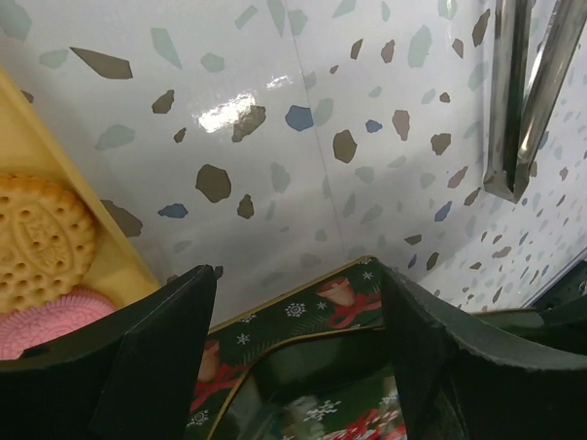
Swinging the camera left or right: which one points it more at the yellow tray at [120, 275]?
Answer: Left.
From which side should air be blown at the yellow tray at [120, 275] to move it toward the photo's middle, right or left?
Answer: Left.
